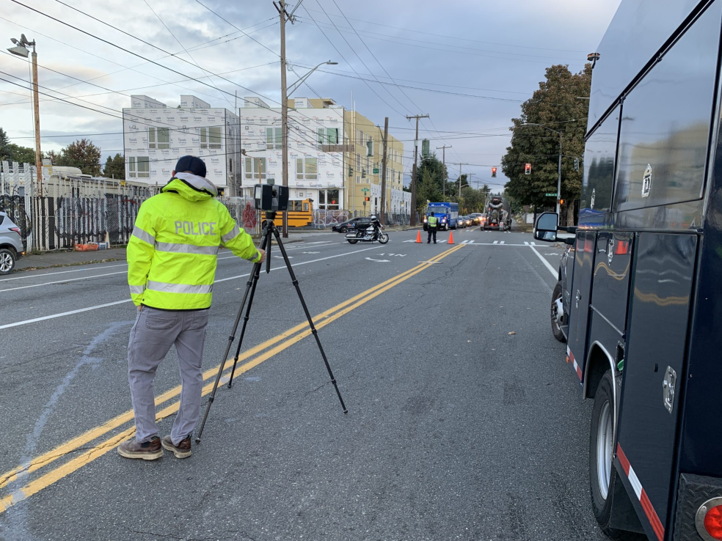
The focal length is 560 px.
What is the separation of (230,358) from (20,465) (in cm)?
268

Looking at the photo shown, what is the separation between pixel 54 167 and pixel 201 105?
73.4 feet

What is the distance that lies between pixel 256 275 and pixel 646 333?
307 centimetres

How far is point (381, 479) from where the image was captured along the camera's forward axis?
140 inches

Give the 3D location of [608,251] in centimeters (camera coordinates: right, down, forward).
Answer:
(147, -12, 333)

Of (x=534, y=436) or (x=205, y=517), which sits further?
(x=534, y=436)

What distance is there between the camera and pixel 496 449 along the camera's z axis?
4.04 meters

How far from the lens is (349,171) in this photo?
5572 centimetres

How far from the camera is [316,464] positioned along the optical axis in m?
3.74

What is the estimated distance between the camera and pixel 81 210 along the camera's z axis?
21135 mm

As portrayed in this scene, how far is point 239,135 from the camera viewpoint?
5587cm

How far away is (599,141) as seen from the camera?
4.38 meters

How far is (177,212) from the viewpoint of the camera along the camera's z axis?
3677 mm

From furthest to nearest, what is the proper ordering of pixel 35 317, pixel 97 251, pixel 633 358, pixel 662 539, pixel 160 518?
pixel 97 251
pixel 35 317
pixel 160 518
pixel 633 358
pixel 662 539

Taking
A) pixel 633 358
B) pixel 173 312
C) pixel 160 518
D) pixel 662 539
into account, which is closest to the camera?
pixel 662 539

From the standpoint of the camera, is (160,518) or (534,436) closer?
(160,518)

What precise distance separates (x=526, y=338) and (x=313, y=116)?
164 ft

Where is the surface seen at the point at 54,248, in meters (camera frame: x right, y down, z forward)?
(-10.95, -0.80, 20.14)

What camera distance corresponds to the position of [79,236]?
21.1m

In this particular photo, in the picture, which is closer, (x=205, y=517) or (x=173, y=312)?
(x=205, y=517)

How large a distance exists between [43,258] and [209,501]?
1753 centimetres

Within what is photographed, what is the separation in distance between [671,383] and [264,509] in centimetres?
225

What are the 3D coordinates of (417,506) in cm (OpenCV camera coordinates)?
(33, 137, 324)
